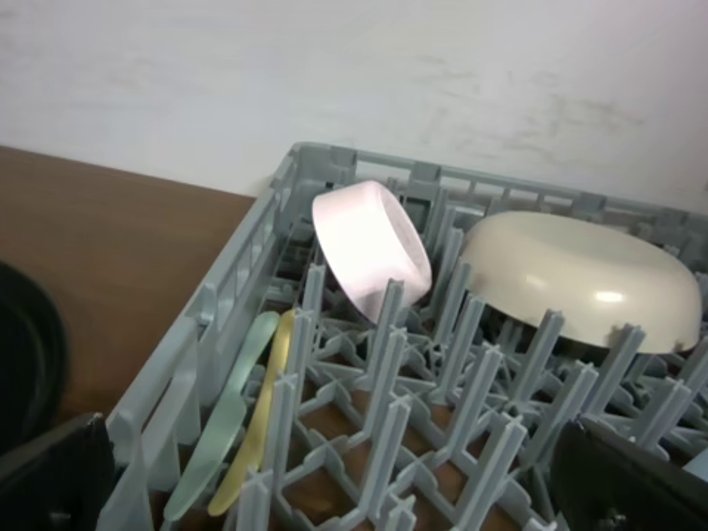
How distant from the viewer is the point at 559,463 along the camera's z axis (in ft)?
0.318

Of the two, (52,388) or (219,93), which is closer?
(52,388)

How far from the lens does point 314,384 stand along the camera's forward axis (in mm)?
339

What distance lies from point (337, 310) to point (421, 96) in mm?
295

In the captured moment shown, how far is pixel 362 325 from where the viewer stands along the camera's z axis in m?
0.389

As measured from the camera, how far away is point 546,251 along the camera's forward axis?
360 mm

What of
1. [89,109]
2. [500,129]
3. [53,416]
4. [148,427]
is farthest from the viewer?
[89,109]

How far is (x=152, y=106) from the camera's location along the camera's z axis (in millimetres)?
601

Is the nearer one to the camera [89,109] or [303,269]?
[303,269]

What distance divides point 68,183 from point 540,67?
57.3 cm

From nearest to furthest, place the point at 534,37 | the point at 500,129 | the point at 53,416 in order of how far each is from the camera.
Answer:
the point at 53,416 < the point at 534,37 < the point at 500,129

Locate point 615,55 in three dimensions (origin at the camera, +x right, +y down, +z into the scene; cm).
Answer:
(27.7, -22.3, 51.4)

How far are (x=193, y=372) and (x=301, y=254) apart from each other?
0.863ft

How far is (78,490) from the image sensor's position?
8.1cm

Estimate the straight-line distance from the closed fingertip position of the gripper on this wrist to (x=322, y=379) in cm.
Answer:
24.3

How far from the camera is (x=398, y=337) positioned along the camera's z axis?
0.869 ft

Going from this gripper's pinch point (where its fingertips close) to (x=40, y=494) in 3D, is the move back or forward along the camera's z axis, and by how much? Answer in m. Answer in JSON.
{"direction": "back", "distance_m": 0.024}

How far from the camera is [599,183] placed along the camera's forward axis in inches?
22.73

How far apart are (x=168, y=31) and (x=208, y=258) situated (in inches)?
11.43

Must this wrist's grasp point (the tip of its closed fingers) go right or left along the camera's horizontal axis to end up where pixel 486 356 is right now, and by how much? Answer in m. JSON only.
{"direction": "right", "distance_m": 0.077}

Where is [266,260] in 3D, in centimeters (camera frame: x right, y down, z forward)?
(-7.2, -0.4, 39.0)

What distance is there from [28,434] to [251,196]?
42.3 cm

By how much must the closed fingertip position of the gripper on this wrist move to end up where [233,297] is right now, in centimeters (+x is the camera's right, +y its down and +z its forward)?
(-7.1, -1.5, 20.4)

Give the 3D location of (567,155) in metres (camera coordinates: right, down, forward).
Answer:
(0.249, -0.129, 0.568)

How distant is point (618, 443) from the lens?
81mm

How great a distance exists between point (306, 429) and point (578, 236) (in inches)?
10.90

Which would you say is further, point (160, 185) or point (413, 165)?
point (160, 185)
